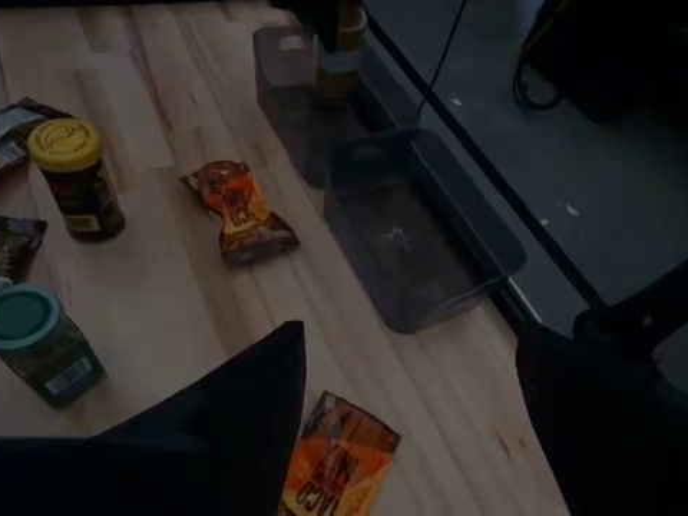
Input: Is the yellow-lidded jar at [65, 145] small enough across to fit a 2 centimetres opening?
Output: No
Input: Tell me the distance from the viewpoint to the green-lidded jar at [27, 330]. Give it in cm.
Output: 27.5 centimetres
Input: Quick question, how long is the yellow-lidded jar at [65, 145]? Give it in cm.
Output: 11.0 centimetres
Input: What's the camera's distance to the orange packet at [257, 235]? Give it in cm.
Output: 45.6 centimetres
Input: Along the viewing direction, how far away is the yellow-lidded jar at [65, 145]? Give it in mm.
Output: 354 millimetres
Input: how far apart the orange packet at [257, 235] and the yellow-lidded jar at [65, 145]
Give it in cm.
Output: 17.2 centimetres
